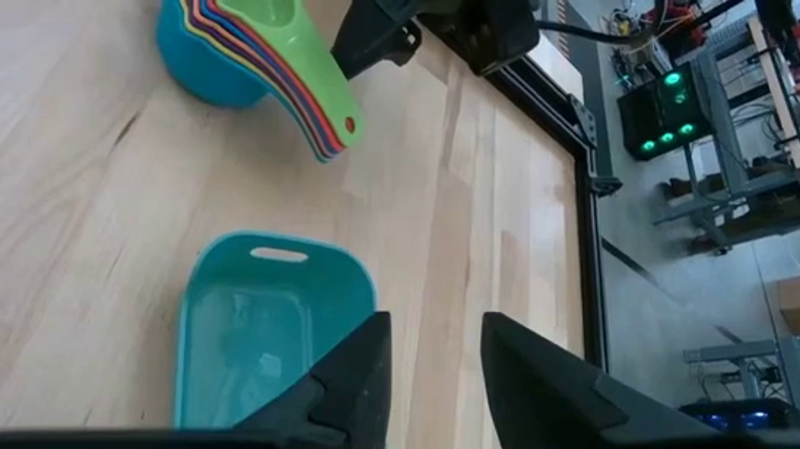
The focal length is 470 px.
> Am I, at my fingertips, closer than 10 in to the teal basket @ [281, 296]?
Yes.
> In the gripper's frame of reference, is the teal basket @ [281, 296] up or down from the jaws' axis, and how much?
2.8 in down.
